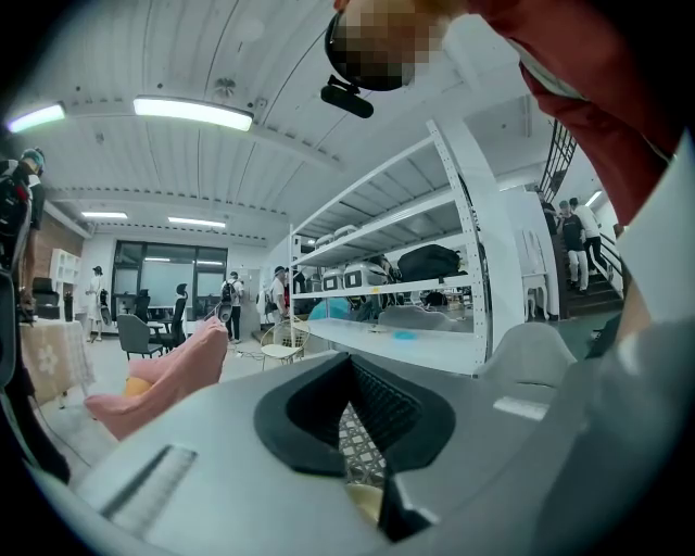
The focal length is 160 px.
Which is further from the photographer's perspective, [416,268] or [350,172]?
[350,172]

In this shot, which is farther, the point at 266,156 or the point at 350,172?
the point at 350,172

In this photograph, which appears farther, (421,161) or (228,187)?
(228,187)

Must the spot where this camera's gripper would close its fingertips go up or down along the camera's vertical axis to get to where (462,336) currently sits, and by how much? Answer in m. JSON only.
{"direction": "down", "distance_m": 0.397}

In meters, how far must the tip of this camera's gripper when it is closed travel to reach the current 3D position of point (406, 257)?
0.92

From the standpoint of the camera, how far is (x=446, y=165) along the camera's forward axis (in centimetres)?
68.5

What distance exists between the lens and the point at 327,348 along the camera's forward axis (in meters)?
2.42

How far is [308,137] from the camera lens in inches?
64.77

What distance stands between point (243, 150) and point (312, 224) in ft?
4.81

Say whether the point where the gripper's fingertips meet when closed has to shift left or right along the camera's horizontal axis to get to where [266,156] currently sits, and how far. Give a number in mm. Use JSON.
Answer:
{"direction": "left", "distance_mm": 1128}

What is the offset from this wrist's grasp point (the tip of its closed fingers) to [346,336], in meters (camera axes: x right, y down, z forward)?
(-0.004, 0.491, 1.298)

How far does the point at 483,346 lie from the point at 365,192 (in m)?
1.35

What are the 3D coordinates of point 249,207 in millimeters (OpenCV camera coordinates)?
(-2090, -1451, 3079)

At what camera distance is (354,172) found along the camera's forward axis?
7.714 ft

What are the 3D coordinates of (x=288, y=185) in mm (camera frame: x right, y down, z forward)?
(-1018, -1582, 2572)

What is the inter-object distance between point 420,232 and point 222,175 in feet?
9.77

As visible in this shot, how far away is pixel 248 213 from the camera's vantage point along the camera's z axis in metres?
3.09

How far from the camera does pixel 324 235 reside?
7.279 ft

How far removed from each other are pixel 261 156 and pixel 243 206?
152.8 cm

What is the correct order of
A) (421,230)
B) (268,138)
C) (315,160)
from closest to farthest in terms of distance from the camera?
(421,230) < (268,138) < (315,160)

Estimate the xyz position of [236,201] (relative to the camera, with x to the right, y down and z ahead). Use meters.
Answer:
(-2.203, -1.479, 2.751)

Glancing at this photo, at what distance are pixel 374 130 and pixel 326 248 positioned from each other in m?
1.59

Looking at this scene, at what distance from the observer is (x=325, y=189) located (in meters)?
2.80

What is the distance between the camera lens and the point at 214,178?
2.02 m

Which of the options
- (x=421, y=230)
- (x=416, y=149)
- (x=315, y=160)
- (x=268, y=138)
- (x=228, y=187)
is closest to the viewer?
(x=416, y=149)

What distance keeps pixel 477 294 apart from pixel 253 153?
2797mm

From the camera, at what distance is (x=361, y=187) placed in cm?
123.5
